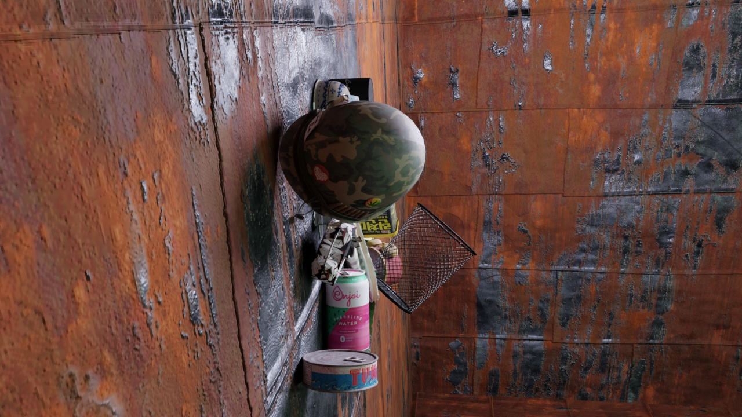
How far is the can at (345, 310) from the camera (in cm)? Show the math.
Opposite edges: (347, 269), (348, 349)
Real size across the view ≈ 16.5 cm
Size in the image = √((348 − 347)² + (349 − 269)²) = 80 px
Focal length ≈ 530 px
Depth = focal length × real size ÷ size in the image = 530 × 16.5 ÷ 80 = 109.3 cm
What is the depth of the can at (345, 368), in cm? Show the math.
Opposite edges: (302, 370), (377, 370)
Real size across the view ≈ 12.9 cm
Size in the image = 377 − 302 = 75 px
Depth = focal length × real size ÷ size in the image = 530 × 12.9 ÷ 75 = 91.2 cm
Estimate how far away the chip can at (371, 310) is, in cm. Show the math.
Opposite edges: (373, 284), (370, 351)
Real size across the view ≈ 16.4 cm
Size in the image = √((373 − 370)² + (351 − 284)²) = 67 px
Depth = focal length × real size ÷ size in the image = 530 × 16.4 ÷ 67 = 129.7 cm
